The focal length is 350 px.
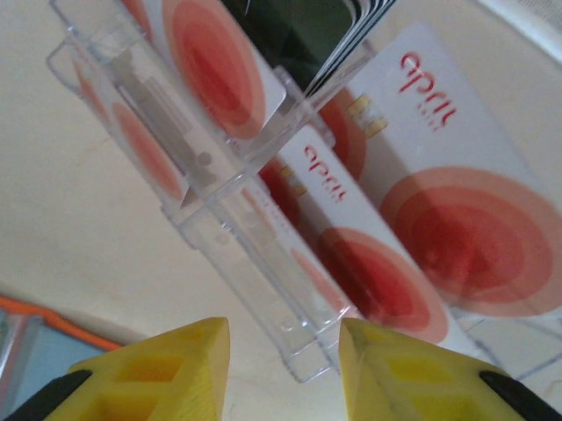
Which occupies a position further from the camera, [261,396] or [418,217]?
[261,396]

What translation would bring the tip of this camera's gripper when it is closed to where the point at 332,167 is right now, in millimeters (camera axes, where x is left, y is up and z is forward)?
(-14, 46, 8)

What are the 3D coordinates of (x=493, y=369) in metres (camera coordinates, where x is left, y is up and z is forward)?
(-0.041, -0.030, 0.065)

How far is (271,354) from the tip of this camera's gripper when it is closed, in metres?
0.120

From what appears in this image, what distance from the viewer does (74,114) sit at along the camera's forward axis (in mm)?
191

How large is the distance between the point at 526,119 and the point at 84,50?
0.242 metres

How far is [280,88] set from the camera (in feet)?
0.318

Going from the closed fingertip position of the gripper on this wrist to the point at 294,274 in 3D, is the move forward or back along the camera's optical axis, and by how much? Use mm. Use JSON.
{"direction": "forward", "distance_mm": 101}

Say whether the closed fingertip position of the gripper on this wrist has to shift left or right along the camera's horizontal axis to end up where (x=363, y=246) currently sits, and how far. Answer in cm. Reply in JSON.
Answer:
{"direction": "right", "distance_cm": 2.6}

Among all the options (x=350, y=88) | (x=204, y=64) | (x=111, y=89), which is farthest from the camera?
(x=111, y=89)

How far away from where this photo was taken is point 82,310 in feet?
0.670

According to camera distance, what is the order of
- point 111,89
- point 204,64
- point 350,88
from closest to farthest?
point 350,88 → point 204,64 → point 111,89

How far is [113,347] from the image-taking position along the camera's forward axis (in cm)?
20.3

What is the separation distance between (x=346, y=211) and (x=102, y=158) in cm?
15.0

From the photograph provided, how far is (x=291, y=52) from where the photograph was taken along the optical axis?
0.307 feet

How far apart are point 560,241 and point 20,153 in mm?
247

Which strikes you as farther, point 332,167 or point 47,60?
point 47,60

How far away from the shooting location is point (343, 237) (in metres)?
0.119

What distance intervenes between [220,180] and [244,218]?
0.99 inches

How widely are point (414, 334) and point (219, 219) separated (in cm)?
11.6

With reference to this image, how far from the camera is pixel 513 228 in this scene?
0.292 feet

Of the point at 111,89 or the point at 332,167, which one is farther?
the point at 111,89

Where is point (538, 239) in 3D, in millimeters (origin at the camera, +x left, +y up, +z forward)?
(-66, -7, 86)

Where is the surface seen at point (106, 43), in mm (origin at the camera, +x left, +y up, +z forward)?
(94, 91, 186)

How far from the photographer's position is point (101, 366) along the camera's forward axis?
0.217 ft

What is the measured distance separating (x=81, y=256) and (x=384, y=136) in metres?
0.185

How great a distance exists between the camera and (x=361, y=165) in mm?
109
